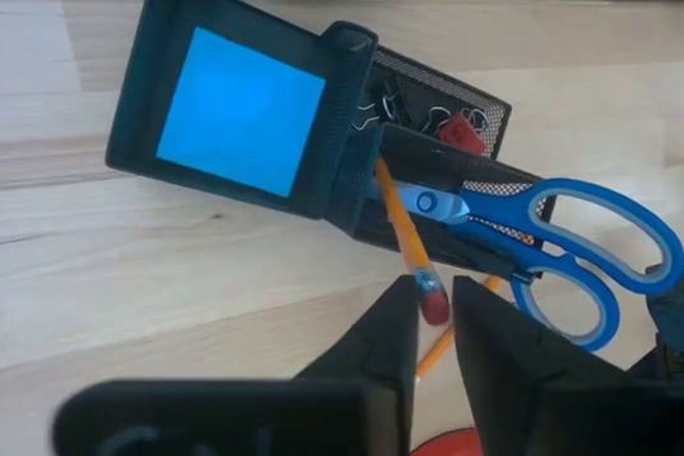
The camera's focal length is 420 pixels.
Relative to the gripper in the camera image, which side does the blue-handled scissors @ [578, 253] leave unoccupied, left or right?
left
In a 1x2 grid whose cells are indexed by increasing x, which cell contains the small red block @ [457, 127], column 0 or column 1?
column 1
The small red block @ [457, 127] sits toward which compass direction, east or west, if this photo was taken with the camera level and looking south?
west
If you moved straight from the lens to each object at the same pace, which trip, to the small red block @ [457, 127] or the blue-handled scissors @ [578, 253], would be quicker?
the blue-handled scissors
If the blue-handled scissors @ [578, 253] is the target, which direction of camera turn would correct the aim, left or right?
right
